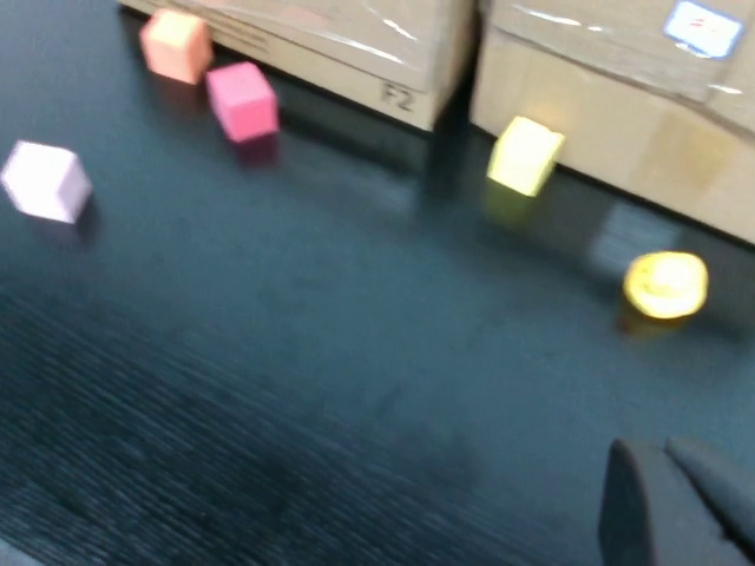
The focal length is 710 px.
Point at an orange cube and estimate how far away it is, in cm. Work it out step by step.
Location: (177, 44)
Edges: (140, 39), (211, 53)
Span in pixels = √((211 - 140)² + (53 - 39)²) = 72 px
Real span ≈ 5.7 cm
Distance = focal length × real span / span in pixels = 710 × 5.7 / 72 = 56.2 cm
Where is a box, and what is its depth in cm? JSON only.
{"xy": [394, 56], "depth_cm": 52.0}
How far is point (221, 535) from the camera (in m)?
0.401
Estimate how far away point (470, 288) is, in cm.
49.4
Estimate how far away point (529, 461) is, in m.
0.432
